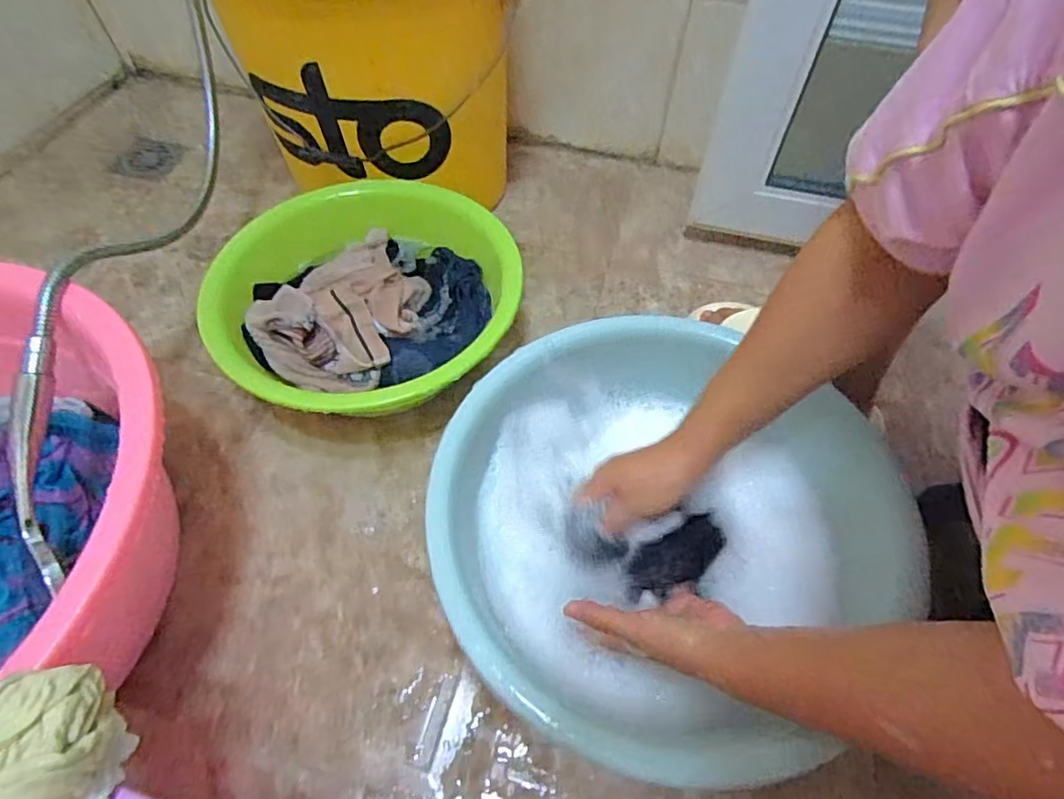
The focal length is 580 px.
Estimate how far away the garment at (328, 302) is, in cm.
67.4
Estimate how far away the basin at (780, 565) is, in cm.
52.0
